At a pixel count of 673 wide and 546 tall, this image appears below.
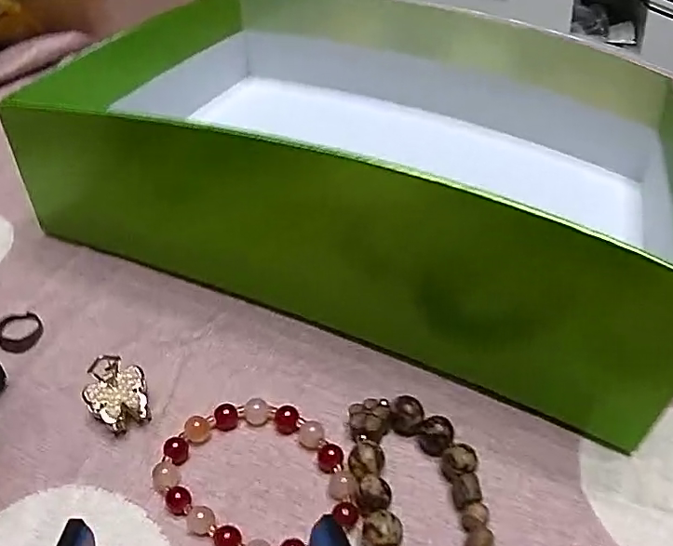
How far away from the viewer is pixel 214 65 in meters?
0.35

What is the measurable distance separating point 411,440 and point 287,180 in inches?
3.52

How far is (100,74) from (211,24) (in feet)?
0.33

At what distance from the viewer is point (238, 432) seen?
0.17m

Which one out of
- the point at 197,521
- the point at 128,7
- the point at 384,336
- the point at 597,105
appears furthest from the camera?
the point at 128,7

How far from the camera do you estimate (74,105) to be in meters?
0.25

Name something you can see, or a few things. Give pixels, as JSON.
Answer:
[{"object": "red-and-peach bead bracelet", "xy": [259, 484]}]

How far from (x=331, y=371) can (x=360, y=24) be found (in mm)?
233

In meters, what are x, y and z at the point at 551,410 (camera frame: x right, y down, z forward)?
(0.074, 0.042, 0.181)

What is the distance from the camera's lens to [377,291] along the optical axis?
18.6 cm

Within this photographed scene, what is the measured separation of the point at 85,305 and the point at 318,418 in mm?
107

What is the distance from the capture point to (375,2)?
12.58 inches

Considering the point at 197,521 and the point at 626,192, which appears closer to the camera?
the point at 197,521

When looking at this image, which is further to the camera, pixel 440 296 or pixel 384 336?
pixel 384 336

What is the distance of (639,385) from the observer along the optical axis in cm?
15.8

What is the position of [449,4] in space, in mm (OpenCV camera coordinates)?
(400, -876, 1700)

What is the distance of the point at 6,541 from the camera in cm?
13.7

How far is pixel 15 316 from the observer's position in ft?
0.68
